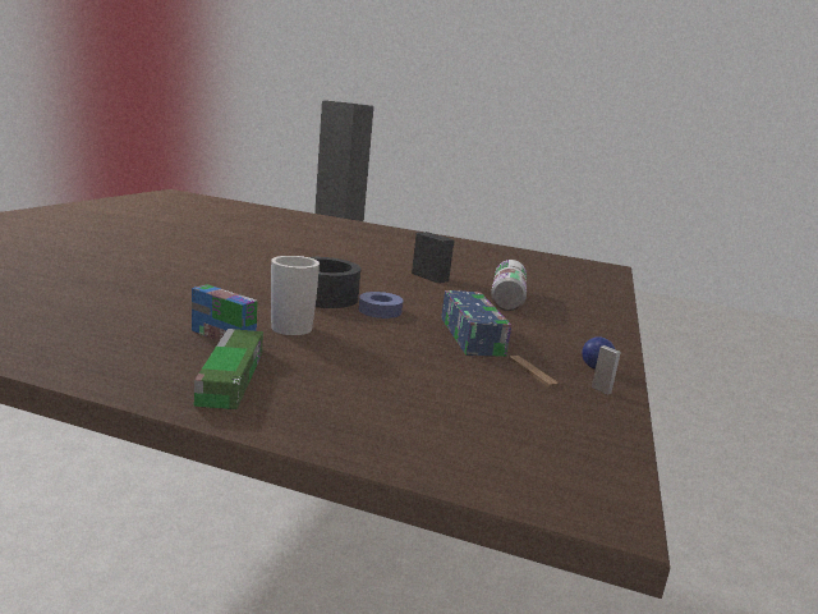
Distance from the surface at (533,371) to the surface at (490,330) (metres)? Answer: 0.07
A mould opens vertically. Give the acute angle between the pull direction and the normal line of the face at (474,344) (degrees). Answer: 89
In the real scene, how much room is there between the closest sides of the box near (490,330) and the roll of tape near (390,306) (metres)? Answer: 0.06
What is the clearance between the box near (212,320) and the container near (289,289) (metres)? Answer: 0.04
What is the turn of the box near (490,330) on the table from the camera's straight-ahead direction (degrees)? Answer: 12
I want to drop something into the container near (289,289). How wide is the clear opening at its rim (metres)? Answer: 0.05
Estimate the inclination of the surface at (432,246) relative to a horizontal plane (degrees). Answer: 89
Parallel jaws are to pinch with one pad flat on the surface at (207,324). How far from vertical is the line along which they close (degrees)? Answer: 90
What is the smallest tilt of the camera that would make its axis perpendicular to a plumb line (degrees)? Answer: 18
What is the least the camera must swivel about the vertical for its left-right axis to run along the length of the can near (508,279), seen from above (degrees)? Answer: 80
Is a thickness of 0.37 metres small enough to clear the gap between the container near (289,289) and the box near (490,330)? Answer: No
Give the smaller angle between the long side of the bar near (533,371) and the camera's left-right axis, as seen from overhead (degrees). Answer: 65
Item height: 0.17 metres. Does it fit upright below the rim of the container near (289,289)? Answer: No
